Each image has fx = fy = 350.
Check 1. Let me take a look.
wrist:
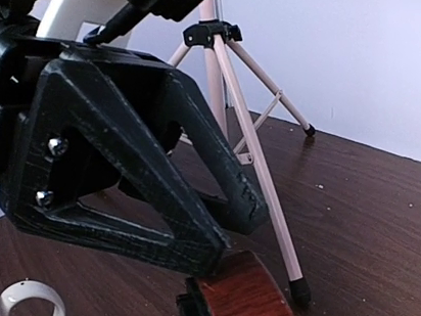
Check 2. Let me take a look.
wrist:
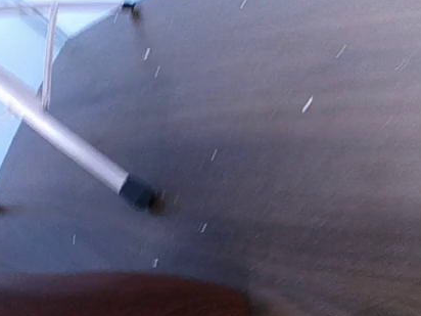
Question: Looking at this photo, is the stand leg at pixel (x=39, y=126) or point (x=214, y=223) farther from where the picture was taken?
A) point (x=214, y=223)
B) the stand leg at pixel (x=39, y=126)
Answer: B)

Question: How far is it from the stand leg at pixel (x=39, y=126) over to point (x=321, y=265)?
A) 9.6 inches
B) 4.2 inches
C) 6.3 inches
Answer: A)

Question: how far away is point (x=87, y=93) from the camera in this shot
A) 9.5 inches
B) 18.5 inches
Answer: B)

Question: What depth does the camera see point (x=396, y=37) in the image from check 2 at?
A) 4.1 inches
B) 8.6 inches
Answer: B)

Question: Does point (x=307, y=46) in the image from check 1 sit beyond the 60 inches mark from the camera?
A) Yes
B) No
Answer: B)

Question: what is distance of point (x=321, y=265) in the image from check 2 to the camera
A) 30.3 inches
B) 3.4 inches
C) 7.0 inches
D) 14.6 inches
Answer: C)

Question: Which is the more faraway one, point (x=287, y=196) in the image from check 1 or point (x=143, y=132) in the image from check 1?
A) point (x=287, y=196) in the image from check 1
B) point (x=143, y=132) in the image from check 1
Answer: A)

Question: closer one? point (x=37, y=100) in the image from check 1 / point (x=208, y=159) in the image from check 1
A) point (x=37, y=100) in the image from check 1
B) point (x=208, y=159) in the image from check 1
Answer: A)

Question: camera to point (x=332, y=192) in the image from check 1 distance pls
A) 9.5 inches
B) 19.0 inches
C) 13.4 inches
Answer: B)

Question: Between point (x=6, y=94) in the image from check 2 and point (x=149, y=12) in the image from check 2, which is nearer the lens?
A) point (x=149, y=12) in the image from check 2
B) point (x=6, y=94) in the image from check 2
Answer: B)

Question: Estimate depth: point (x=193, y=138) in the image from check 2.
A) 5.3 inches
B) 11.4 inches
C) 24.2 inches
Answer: B)

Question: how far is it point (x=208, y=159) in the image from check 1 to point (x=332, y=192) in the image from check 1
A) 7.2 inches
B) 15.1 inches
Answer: B)

